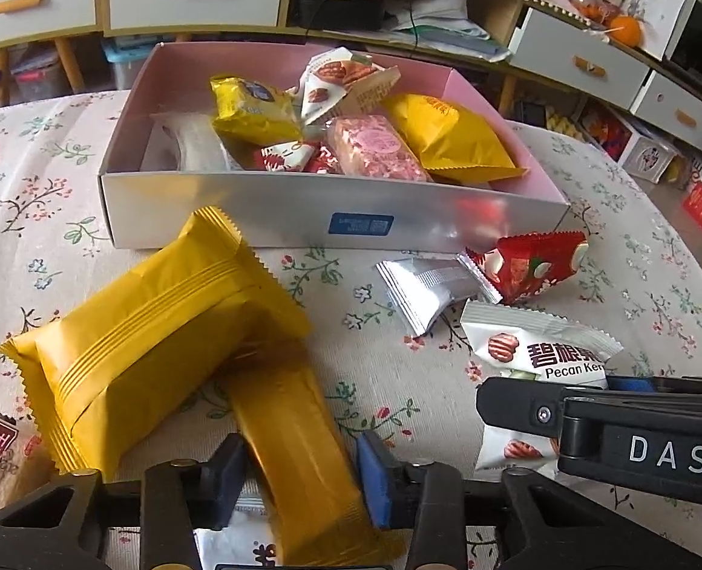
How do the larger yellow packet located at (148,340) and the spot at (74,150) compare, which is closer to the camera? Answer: The larger yellow packet located at (148,340) is in front.
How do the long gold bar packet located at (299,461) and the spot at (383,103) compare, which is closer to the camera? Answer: The long gold bar packet located at (299,461) is in front.
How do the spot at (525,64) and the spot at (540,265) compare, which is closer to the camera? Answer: The spot at (540,265) is in front.
